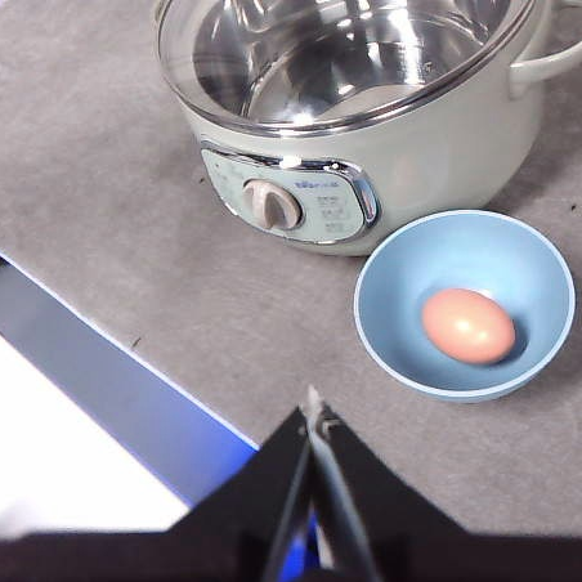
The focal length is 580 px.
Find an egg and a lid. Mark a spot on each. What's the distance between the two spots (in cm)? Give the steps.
Egg: at (465, 322), depth ≈ 33.9 cm
Lid: at (271, 67), depth ≈ 45.2 cm
Difference across the image ≈ 23.0 cm
Depth difference = 45.2 - 33.9 = 11.3 cm
Straight-line distance = sqrt(difference across the image^2 + depth difference^2) = sqrt(23.0^2 + 11.3^2) = 25.6 cm
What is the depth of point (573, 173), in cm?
41.5
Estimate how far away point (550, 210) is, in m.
0.406
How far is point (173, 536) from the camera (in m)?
0.058
